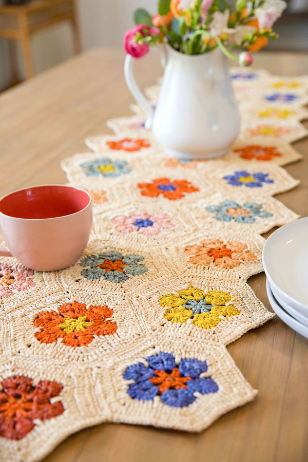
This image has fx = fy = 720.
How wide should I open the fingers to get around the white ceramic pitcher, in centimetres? 17.3 centimetres
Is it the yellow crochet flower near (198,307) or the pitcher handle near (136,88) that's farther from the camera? The pitcher handle
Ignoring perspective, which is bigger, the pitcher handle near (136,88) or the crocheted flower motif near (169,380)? The pitcher handle
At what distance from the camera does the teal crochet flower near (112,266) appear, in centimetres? 77.6 centimetres
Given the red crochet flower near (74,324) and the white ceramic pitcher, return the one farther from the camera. The white ceramic pitcher
